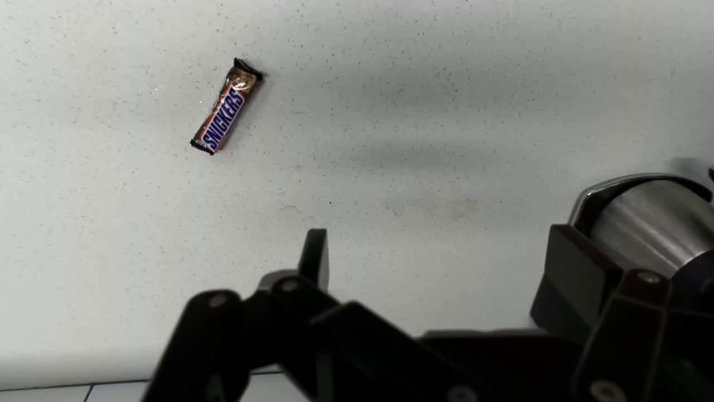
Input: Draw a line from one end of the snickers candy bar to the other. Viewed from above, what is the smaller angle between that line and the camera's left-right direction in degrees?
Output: ~55°
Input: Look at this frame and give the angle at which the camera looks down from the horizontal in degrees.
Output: ~58°
